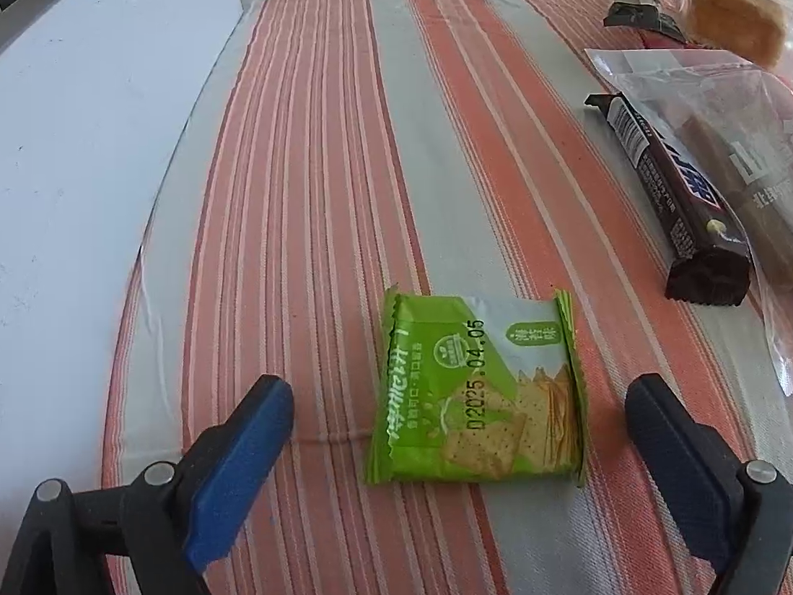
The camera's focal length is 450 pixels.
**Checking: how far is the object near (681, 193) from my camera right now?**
13.6 cm

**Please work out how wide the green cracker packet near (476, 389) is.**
5.1 cm

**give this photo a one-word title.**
snacks

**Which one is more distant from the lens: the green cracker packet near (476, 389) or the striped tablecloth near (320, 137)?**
The striped tablecloth

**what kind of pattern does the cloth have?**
it has long stripes in reddish pink and pale grey.

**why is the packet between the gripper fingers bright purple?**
it's not purple, it's green

